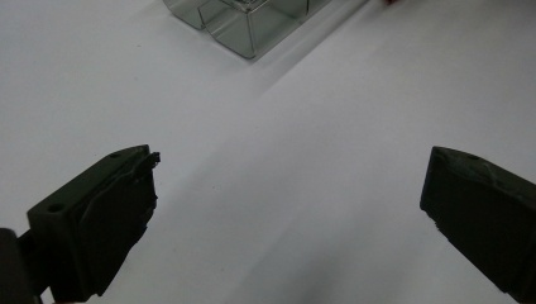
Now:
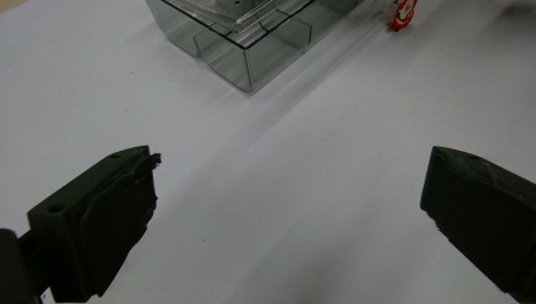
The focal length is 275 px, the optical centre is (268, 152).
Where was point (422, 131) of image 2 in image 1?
[413, 89]
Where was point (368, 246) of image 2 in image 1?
[363, 188]
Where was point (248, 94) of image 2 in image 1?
[250, 61]
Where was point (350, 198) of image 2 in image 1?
[346, 148]
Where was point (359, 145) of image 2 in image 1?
[354, 103]
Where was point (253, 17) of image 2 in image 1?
out of view
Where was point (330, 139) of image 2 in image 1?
[327, 99]
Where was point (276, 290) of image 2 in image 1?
[279, 227]
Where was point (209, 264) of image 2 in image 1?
[218, 207]
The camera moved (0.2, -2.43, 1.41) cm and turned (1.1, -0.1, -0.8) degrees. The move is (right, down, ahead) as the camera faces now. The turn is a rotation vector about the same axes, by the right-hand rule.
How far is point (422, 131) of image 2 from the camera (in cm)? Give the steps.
Same point in image 1: (413, 89)
Lens distortion: small
With the camera's turn undone = (413, 89) rotated by (-1.1, 0.1, 0.8) degrees = (414, 97)
Shift in y = 97 - 131 = -34 px
Pixels from centre = 97 - 152 = -55 px
Depth = (focal length * move down - pixels from centre * move ahead) / shift = (275 * (-2.43) - (-55) * 1.41) / (-34) = (-668.25 - (-77.55)) / (-34) = -590.7 / (-34) = 17.4 cm
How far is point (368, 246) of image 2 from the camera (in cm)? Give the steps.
Same point in image 1: (363, 188)
Lens distortion: small
With the camera's turn undone = (363, 188) rotated by (-1.1, 0.1, 0.8) degrees = (363, 195)
Shift in y = 195 - 246 = -51 px
Pixels from centre = 195 - 152 = 43 px
Depth = (focal length * move down - pixels from centre * move ahead) / shift = (275 * (-2.43) - 43 * 1.41) / (-51) = (-668.25 - 60.63) / (-51) = -728.88 / (-51) = 14.3 cm
